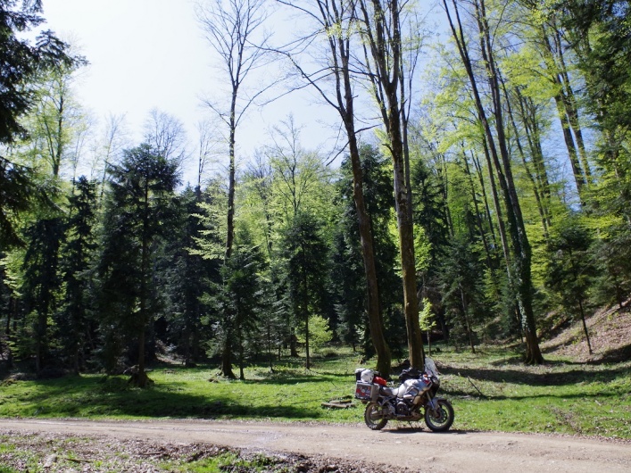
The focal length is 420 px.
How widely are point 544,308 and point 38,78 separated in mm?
25132

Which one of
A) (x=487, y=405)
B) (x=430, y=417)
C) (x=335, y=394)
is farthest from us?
(x=335, y=394)

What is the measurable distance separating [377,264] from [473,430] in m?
14.9

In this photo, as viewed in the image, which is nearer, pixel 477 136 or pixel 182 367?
pixel 477 136

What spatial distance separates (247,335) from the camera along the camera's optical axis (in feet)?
62.7

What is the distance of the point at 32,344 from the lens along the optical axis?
81.2 ft

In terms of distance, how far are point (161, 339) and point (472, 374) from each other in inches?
1144

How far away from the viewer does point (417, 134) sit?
34.2 meters

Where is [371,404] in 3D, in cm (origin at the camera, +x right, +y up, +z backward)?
(115, -345, -858)

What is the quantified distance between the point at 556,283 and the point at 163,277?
29.6 m

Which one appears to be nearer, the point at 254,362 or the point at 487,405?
the point at 487,405

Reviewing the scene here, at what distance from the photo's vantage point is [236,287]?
19.1m

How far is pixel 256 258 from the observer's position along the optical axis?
24.8 m

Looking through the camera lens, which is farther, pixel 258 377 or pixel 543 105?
pixel 543 105

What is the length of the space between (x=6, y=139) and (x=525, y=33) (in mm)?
20637

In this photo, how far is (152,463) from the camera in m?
6.24

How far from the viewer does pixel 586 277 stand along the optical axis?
19036 mm

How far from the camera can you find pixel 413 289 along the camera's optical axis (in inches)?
471

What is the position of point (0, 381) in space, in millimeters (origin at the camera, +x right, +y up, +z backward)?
(-17026, -7836, -22143)

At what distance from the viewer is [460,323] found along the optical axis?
94.1 ft

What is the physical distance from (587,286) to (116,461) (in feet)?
66.4

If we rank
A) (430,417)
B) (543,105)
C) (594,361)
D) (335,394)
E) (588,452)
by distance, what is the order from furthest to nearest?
(543,105), (594,361), (335,394), (430,417), (588,452)

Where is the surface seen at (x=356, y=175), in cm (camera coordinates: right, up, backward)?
(147, 220, -1505)
